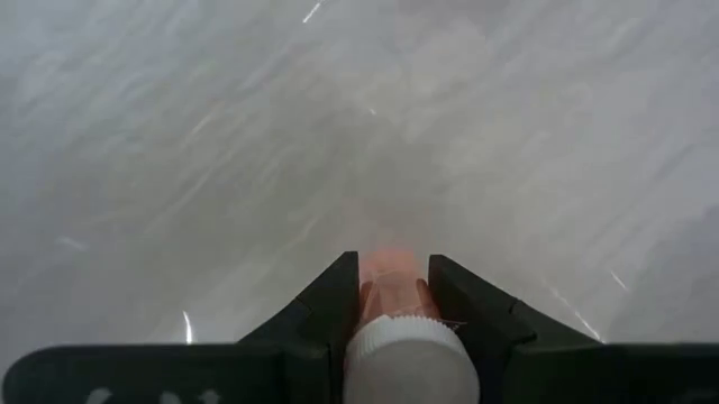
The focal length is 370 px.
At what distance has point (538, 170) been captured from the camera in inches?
6.07

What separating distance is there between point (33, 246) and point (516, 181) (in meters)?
0.19

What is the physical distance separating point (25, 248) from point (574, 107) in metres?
0.22

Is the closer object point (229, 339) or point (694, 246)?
point (229, 339)

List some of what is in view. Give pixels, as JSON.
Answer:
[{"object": "pinkish medicine bottle", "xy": [393, 282]}]

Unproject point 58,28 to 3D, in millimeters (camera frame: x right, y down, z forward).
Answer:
(-101, -59, 119)

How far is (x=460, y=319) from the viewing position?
79mm

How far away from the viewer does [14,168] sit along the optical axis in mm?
126

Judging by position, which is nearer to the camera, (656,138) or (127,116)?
(127,116)

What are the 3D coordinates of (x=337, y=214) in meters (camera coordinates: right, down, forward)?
(-0.010, 0.004, 0.146)

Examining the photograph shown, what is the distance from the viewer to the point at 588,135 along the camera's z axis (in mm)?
154

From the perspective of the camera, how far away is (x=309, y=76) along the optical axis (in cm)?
13.4

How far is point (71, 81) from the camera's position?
0.12m

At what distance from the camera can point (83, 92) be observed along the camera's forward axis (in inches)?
4.89

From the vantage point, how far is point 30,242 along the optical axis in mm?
132

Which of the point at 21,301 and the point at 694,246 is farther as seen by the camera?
the point at 694,246

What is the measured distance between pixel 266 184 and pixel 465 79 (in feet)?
0.29

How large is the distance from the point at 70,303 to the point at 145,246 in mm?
37
